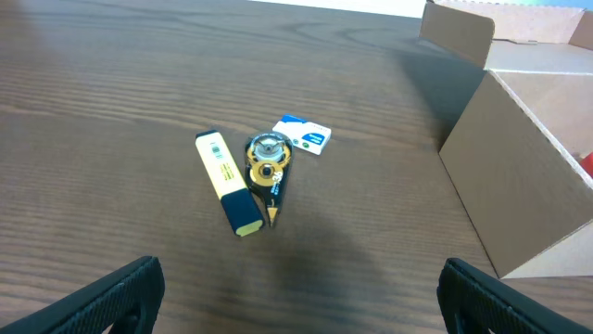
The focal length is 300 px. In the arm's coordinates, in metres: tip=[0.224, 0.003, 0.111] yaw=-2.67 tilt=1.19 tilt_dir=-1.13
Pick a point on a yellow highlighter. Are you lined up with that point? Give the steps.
Yellow highlighter: at (244, 214)
Where the gripper would land if lowered straight down: below the image
Error right in the image ≈ -0.033 m
Error up in the image ≈ 0.092 m
Image right, in the arm's axes = (cos(yaw), sin(yaw)) = (cos(-2.67), sin(-2.67)) = (-0.891, -0.454)
Image up, in the arm's axes = (-sin(yaw), cos(yaw)) = (0.454, -0.891)
Move = error right · image right + error up · image up = -0.033 · (-0.891, -0.454) + 0.092 · (0.454, -0.891) = (0.071, -0.067) m
Target = tip + move = (0.224, 0.003) + (0.071, -0.067) = (0.295, -0.064) m
Length of the move = √(0.071² + (-0.067)²) = 0.098 m
Lined up (within 0.02 m)? 0.098 ≥ 0.02, so no
